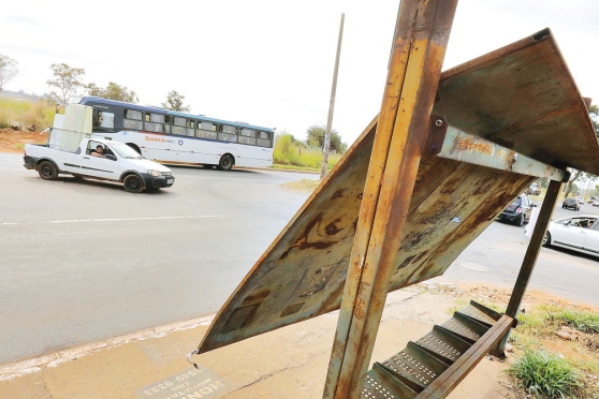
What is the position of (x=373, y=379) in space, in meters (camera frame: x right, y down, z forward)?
(0.47, 1.13, 2.17)

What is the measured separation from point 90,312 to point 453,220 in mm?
3813

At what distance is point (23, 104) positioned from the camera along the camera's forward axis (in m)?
27.3

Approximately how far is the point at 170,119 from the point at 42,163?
787 cm

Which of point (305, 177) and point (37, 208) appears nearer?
point (37, 208)

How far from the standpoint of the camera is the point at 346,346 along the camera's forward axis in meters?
1.09

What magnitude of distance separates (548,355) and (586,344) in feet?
4.19

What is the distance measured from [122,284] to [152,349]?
70.7 inches

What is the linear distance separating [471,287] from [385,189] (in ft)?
19.1

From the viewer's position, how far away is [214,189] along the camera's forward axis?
14.5m

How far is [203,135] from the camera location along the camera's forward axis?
2091 centimetres

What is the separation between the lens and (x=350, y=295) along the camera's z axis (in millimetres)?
1056

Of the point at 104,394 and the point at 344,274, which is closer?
the point at 344,274

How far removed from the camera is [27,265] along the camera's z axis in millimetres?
5195

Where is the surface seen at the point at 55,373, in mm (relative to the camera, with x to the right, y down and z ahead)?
(-1826, 1333, 2897)

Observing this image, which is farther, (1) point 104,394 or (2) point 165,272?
(2) point 165,272

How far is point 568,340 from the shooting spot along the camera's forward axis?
397 cm

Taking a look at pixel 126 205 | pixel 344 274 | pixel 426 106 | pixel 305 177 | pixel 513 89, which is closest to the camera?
pixel 426 106

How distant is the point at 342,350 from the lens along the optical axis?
110 centimetres

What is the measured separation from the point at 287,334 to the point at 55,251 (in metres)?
4.11

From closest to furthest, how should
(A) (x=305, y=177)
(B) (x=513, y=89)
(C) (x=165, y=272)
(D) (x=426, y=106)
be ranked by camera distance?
(D) (x=426, y=106)
(B) (x=513, y=89)
(C) (x=165, y=272)
(A) (x=305, y=177)

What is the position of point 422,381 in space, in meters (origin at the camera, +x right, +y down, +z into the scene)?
(0.80, 1.19, 2.21)

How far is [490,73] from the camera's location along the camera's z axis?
1040 millimetres
